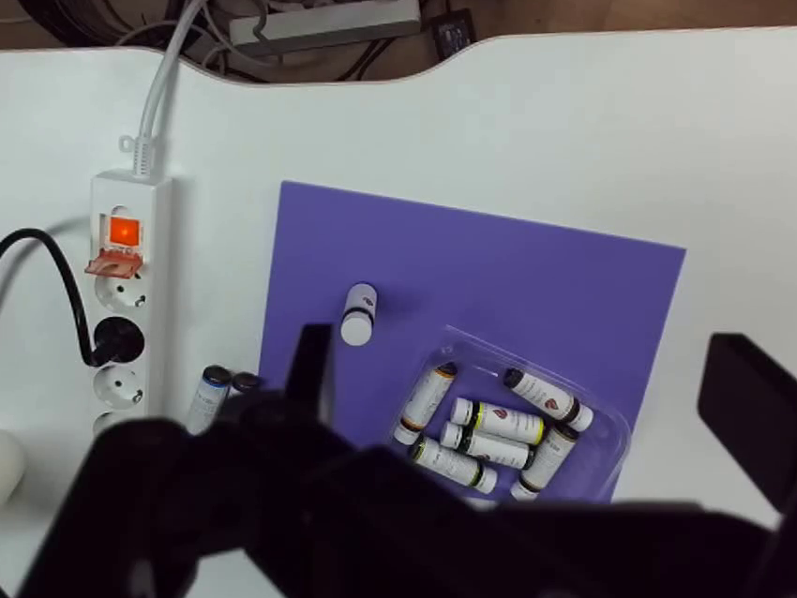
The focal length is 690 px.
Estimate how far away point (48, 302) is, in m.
0.57
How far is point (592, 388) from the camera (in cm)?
58.5
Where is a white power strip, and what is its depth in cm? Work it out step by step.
Pixel: (354, 22)
Edges: (231, 39), (420, 13)
Size in the image = √((420 - 231)² + (39 - 13)²) = 191 px
True size ≈ 35.6 cm
Depth = focal length × true size / size in the image = 690 × 35.6 / 191 = 128.6 cm
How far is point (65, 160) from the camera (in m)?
0.53
